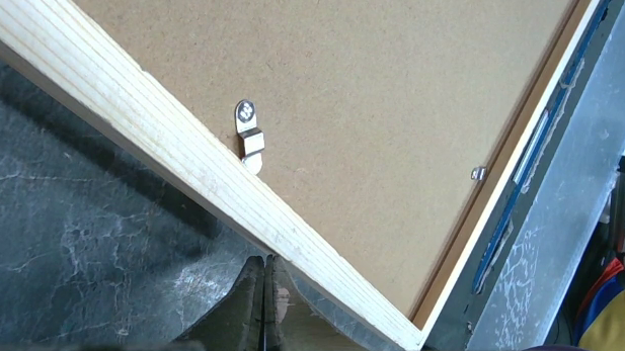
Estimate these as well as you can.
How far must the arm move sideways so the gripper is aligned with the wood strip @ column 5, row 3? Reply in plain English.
Approximately 4.2 cm left.

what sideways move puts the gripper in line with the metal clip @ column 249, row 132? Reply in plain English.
It comes to 0.4 cm left.

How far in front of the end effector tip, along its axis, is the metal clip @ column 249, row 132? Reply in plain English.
2.5 cm ahead.

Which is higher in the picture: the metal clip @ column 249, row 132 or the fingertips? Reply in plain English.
The metal clip @ column 249, row 132 is higher in the picture.

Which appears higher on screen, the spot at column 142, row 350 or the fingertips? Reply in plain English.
In the picture, the fingertips appear higher than the spot at column 142, row 350.

